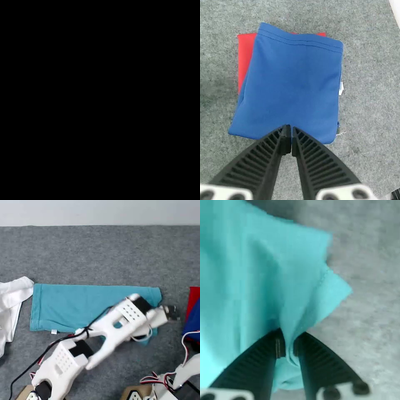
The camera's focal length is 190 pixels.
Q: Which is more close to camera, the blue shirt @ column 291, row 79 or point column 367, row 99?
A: the blue shirt @ column 291, row 79
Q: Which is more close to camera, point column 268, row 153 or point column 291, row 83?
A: point column 268, row 153
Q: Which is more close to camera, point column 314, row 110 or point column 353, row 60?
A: point column 314, row 110
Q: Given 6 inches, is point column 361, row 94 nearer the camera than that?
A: no
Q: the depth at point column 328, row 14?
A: 14.8 inches
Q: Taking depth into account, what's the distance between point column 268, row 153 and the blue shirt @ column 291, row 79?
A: 7.1 inches
